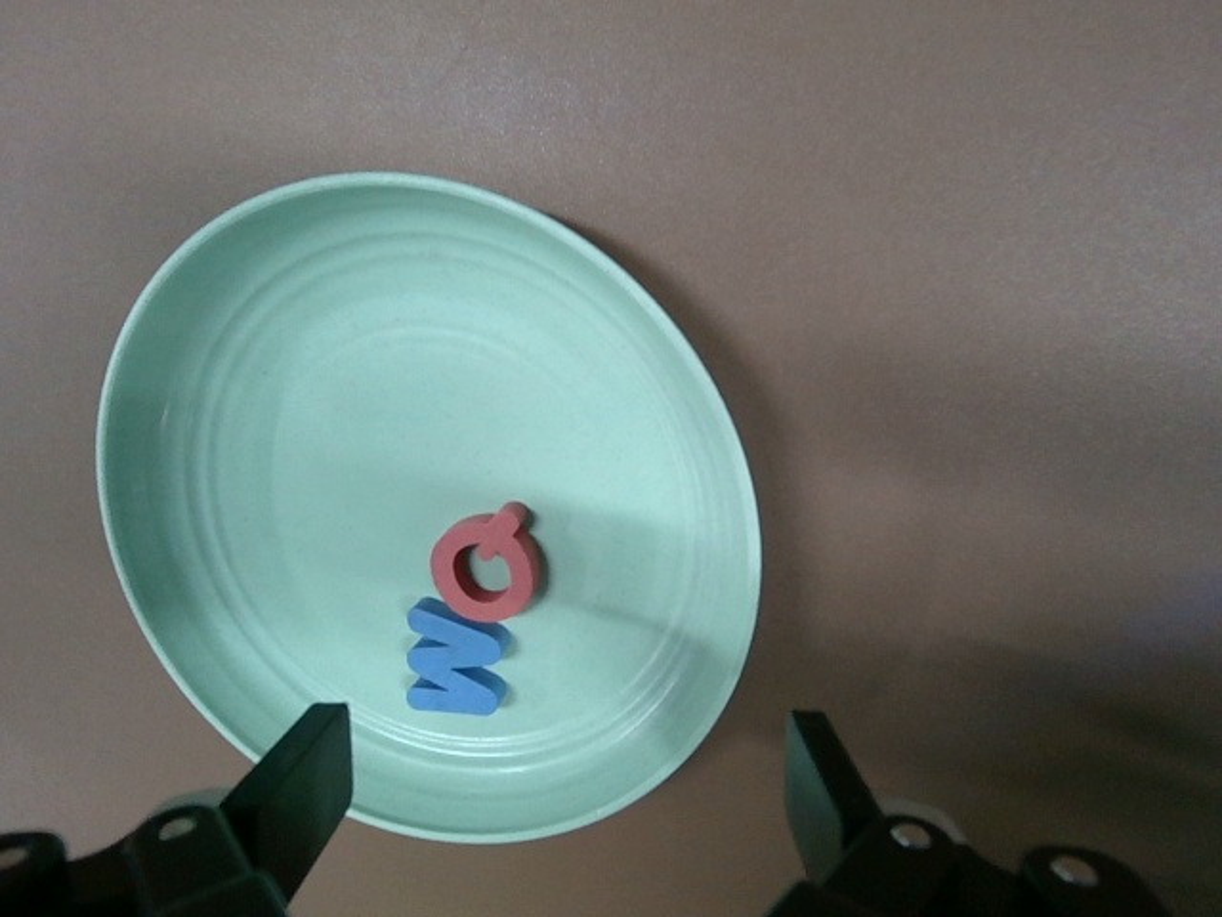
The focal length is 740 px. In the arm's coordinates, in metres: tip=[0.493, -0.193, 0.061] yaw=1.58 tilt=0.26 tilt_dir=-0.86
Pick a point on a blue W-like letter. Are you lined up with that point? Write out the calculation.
Blue W-like letter: pixel (457, 658)
Spot straight below the gripper: (623, 622)
Gap right in the picture: about -0.052 m
Gap up in the picture: about -0.015 m
Picture right, in the arm's axes = (cos(yaw), sin(yaw)) = (cos(1.58), sin(1.58)) = (-0.009, 1.000)
Picture up, in the arm's axes = (-sin(yaw), cos(yaw)) = (-1.000, -0.009)
Move = gap right * picture right + gap up * picture up = -0.052 * (-0.009, 1.000) + (-0.015) * (-1.000, -0.009) = (0.015, -0.052) m
New position = tip + move = (0.493, -0.193) + (0.015, -0.052) = (0.508, -0.245) m
Distance to move = sqrt(0.015^2 + (-0.052)^2) = 0.054 m
Lined up (within 0.02 m)? 0.054 >= 0.02, so no
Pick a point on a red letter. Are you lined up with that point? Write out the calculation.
Red letter: pixel (485, 560)
Spot straight below the gripper: (623, 622)
Gap right in the picture: about -0.040 m
Gap up in the picture: about 0.019 m
Picture right, in the arm's axes = (cos(yaw), sin(yaw)) = (cos(1.58), sin(1.58)) = (-0.009, 1.000)
Picture up, in the arm's axes = (-sin(yaw), cos(yaw)) = (-1.000, -0.009)
Move = gap right * picture right + gap up * picture up = -0.040 * (-0.009, 1.000) + 0.019 * (-1.000, -0.009) = (-0.019, -0.040) m
New position = tip + move = (0.493, -0.193) + (-0.019, -0.040) = (0.474, -0.233) m
Distance to move = sqrt((-0.019)^2 + (-0.040)^2) = 0.044 m
Lined up (within 0.02 m)? 0.044 >= 0.02, so no
